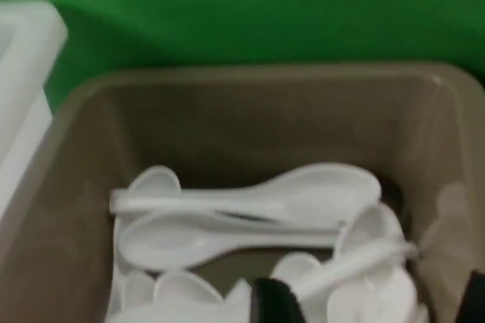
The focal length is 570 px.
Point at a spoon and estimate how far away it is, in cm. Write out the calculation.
Position in the image: (315, 195)
Endpoints: (111, 196), (379, 196)
Apparent size = 379 - 111 = 268 px
True size ≈ 14.7 cm
Depth = focal length * true size / apparent size = 570 * 14.7 / 268 = 31.3 cm
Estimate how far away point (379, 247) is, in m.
0.273
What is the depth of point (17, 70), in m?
0.276
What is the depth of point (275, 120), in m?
0.318
